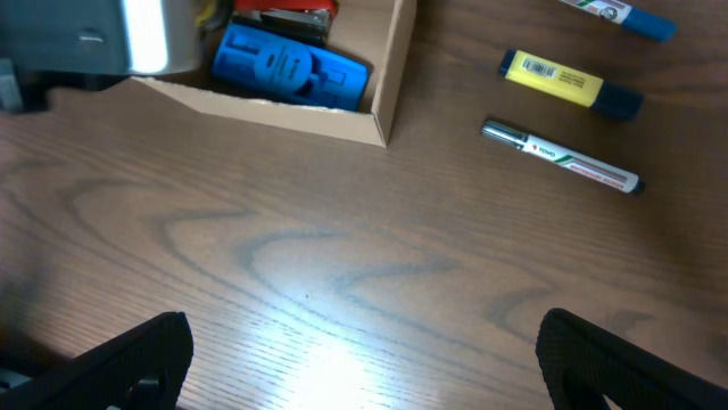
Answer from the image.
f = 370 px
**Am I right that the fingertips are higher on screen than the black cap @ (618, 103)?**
no

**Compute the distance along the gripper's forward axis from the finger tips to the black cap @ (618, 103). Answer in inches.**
approximately 9.4 inches

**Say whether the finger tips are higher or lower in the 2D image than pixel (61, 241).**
lower

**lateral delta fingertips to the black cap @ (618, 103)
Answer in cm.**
21.0 centimetres to the right

